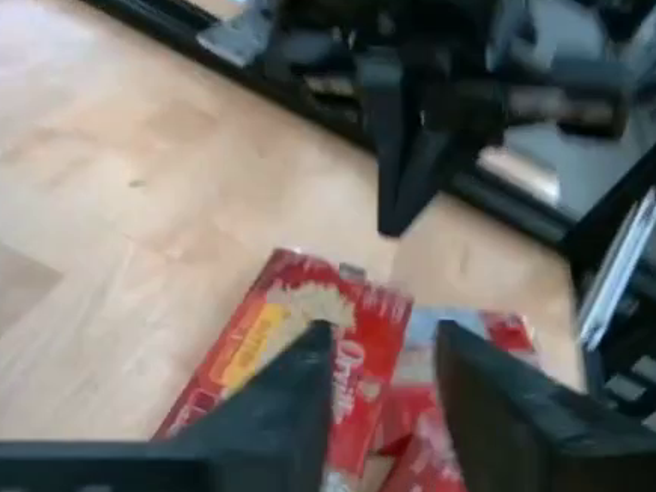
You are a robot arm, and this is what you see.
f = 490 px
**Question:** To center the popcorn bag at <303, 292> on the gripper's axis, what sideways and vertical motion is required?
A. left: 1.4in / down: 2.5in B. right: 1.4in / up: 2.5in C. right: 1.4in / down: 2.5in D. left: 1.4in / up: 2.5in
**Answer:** A

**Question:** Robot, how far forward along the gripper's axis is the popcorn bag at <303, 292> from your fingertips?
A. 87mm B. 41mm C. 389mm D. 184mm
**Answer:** D

